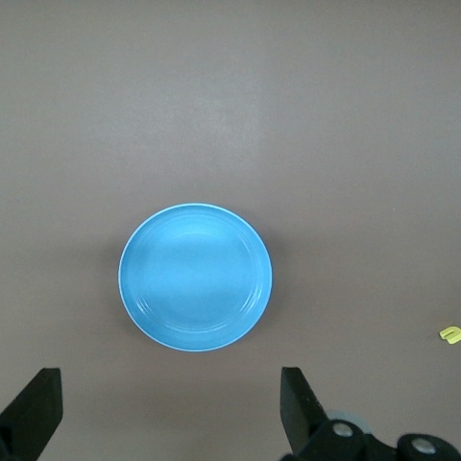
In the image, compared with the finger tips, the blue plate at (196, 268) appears higher.
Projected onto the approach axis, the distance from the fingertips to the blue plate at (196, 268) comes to 0.336 m.
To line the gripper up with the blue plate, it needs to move 0.010 m right.
